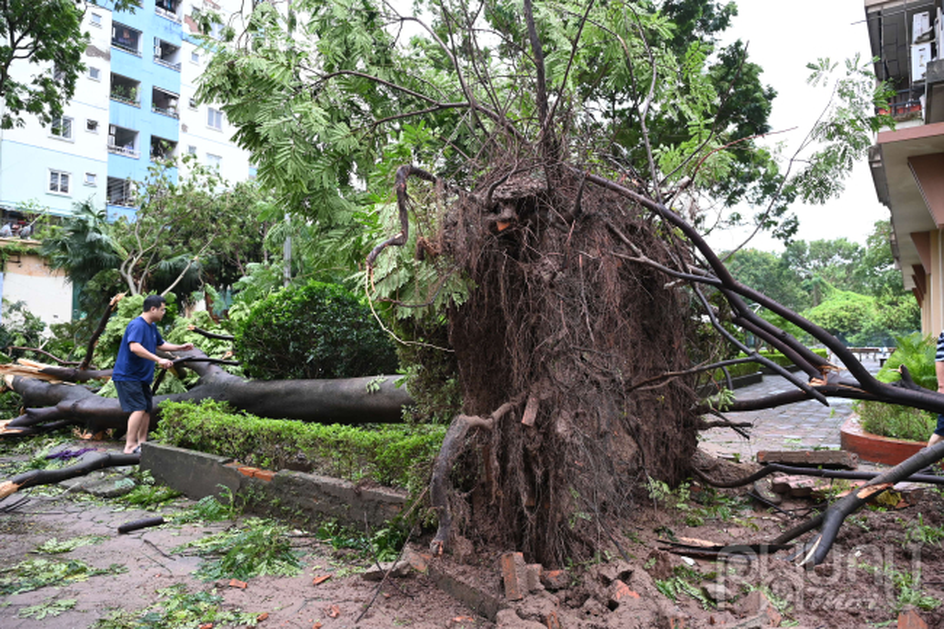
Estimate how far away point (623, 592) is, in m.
2.990
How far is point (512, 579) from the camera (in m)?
3.043
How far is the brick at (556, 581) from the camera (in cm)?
318.8
